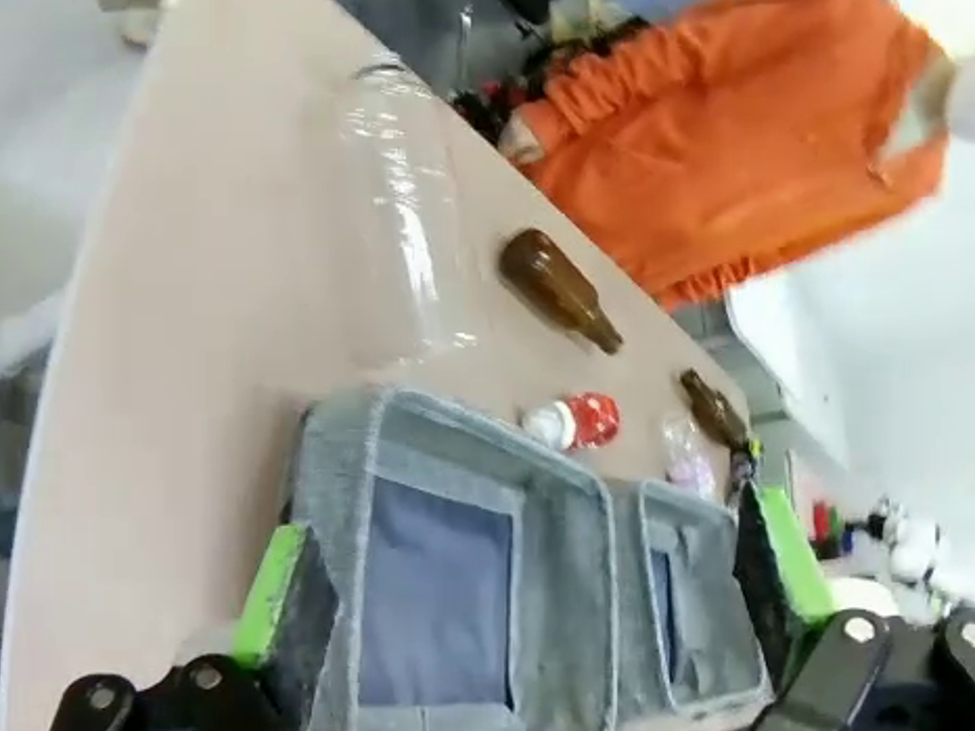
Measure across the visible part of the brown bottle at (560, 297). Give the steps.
True size ≈ 5.3 cm
Opposite edges: (546, 312), (583, 275)
Apparent size = √((583 - 546)² + (312 - 275)²) = 52 px
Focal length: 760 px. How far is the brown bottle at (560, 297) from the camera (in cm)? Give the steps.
Distance = focal length × true size / apparent size = 760 × 5.3 / 52 = 77.5 cm
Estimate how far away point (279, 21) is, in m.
0.53
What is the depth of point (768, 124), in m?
1.02
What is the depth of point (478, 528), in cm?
58.2
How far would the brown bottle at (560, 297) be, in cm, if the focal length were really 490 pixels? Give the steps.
Distance = focal length × true size / apparent size = 490 × 5.3 / 52 = 49.9 cm
